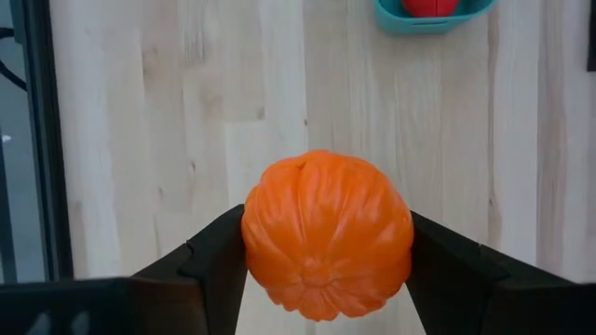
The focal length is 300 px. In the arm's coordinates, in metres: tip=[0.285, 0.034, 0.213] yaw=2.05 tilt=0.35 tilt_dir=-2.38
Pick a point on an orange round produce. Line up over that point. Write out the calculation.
Orange round produce: at (325, 236)
Spot straight below the gripper: (328, 223)
Offset right in the picture ≈ 0.000 m
Offset up in the picture ≈ 0.004 m
Picture right, in the arm's axes = (cos(yaw), sin(yaw)) = (cos(2.05), sin(2.05)) = (-0.461, 0.887)
Picture up, in the arm's axes = (-sin(yaw), cos(yaw)) = (-0.887, -0.461)
Move = offset right × picture right + offset up × picture up = 0.000 × (-0.461, 0.887) + 0.004 × (-0.887, -0.461) = (-0.004, -0.002) m
Goal = tip + move = (0.285, 0.034) + (-0.004, -0.002) = (0.281, 0.032) m
Distance to move = √((-0.004)² + (-0.002)²) = 0.004 m
Lined up already (within 0.02 m)? 0.004 < 0.02, so yes
